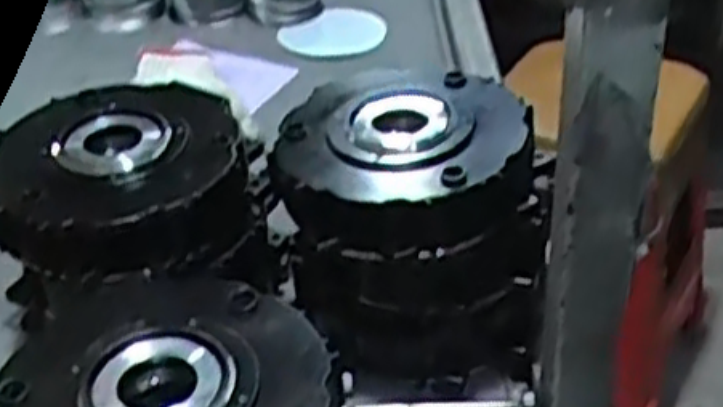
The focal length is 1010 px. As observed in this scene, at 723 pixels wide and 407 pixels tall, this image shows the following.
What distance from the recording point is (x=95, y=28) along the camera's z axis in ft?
3.70

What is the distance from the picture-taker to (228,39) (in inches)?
44.26

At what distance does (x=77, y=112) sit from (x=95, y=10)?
44.9 cm

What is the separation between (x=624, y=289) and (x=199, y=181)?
0.27 meters

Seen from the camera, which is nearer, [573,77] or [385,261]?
[573,77]

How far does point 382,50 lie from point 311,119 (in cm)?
42.7

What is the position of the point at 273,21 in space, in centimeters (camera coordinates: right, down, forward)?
(-9.6, -19.8, 110.9)

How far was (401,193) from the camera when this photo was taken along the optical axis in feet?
2.02

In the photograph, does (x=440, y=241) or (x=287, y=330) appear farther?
(x=440, y=241)

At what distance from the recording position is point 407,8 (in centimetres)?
116.0

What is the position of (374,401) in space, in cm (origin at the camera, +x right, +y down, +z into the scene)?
(0.8, 13.0, 66.5)

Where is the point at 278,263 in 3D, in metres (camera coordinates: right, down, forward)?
(-0.062, 0.045, 0.753)

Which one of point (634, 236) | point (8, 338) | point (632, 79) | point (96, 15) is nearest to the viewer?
point (632, 79)

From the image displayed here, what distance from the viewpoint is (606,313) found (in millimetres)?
604

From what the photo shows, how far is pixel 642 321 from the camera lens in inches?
59.30

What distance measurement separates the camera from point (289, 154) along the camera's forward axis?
0.66 meters

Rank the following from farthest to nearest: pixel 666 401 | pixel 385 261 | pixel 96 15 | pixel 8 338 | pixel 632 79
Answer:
pixel 666 401, pixel 96 15, pixel 8 338, pixel 385 261, pixel 632 79

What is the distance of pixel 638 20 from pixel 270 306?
9.35 inches

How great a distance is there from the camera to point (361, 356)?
70.0cm

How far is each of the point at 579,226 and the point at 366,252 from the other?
0.503ft

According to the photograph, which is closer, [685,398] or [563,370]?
[563,370]

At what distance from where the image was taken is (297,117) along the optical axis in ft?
2.29

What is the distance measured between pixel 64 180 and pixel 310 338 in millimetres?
219
